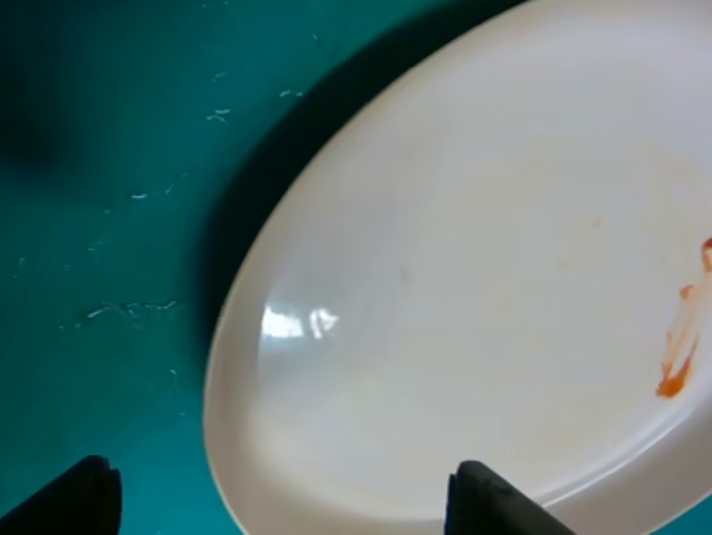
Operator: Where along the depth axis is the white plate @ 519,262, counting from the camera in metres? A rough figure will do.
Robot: 0.16
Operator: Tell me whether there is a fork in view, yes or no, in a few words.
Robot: No, no fork is visible.
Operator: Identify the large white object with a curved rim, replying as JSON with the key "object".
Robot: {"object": "plate"}
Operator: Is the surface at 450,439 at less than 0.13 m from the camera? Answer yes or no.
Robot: no
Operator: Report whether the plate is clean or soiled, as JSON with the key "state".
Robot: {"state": "soiled"}
